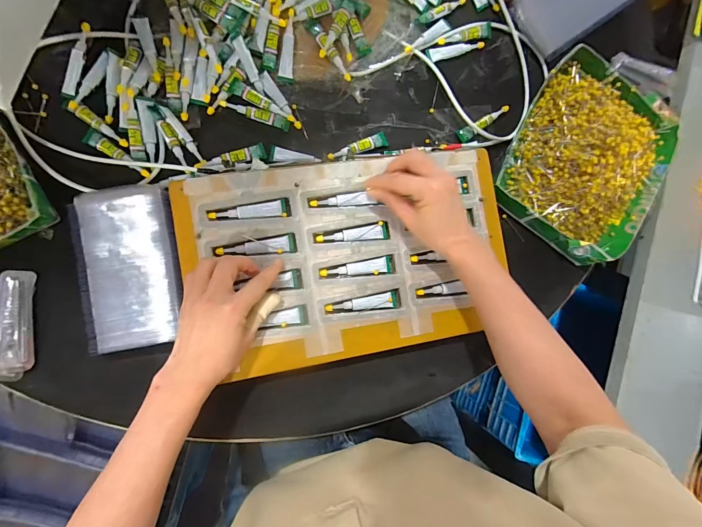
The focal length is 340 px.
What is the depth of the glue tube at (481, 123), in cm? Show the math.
Endpoints: (456, 137), (509, 107)
Physical size ~ 8.3 cm
Size in the image = sqrt((509 - 456)**2 + (137 - 107)**2) = 61 px
Distance from the camera = focal length * physical size / size in the image = 340 * 8.3 / 61 = 46.3 cm
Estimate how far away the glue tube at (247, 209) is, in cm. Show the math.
Endpoints: (206, 212), (288, 207)
Physical size ~ 9.0 cm
Size in the image = sqrt((288 - 206)**2 + (212 - 207)**2) = 82 px
Distance from the camera = focal length * physical size / size in the image = 340 * 9.0 / 82 = 37.3 cm
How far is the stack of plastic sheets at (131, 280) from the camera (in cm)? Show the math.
Endpoints: (115, 187), (140, 348)
Physical size ~ 17.3 cm
Size in the image = sqrt((140 - 115)**2 + (348 - 187)**2) = 163 px
Distance from the camera = focal length * physical size / size in the image = 340 * 17.3 / 163 = 36.1 cm
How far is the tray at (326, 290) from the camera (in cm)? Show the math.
Endpoints: (182, 273), (499, 220)
Physical size ~ 36.7 cm
Size in the image = sqrt((499 - 182)**2 + (273 - 220)**2) = 321 px
Distance from the camera = focal length * physical size / size in the image = 340 * 36.7 / 321 = 38.9 cm
